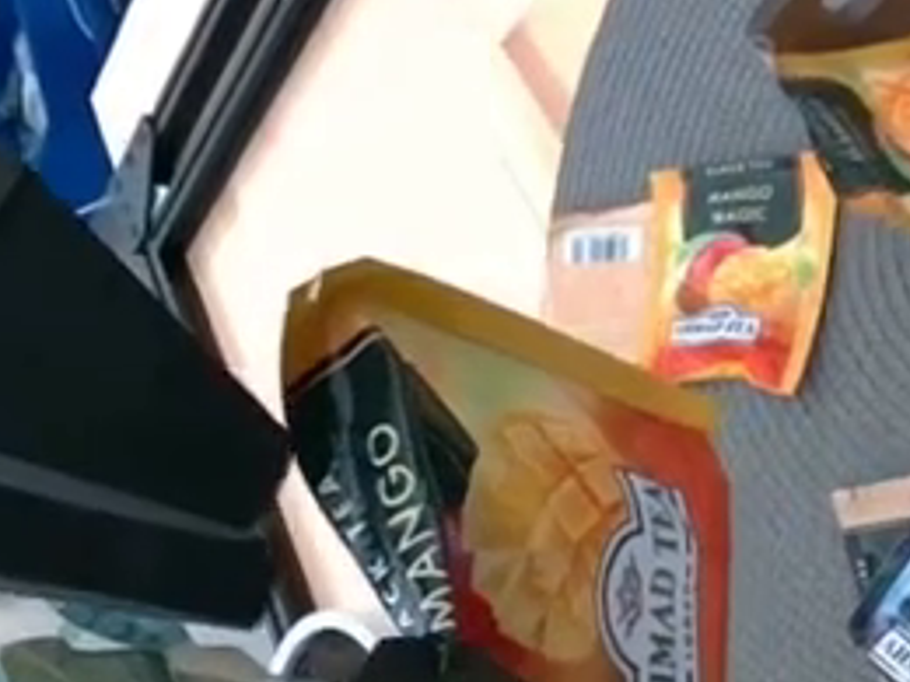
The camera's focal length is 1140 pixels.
The distance between the camera and the orange-yellow tea sachet located at column 747, row 211 comes out to 36.7 centimeters.
Side to side, the width of the orange-yellow tea sachet located at column 747, row 211 is about 5.7 centimeters.
